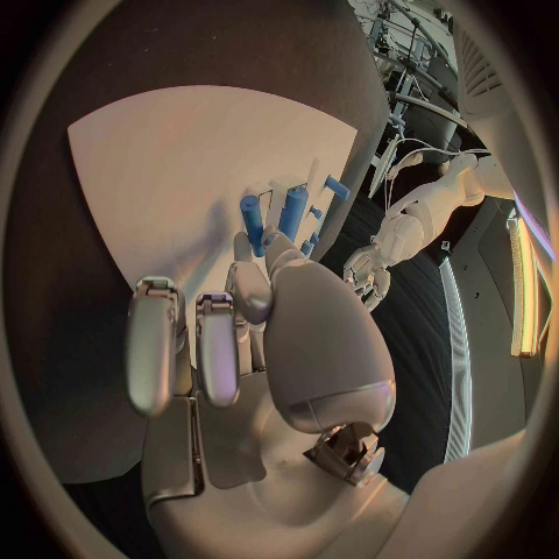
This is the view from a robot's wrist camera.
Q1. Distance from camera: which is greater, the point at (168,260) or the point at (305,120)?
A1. The point at (305,120).

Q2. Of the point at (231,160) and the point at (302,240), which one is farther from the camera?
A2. The point at (302,240).

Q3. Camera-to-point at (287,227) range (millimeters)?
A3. 171 mm.

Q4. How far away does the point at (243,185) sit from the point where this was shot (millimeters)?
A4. 123 mm.

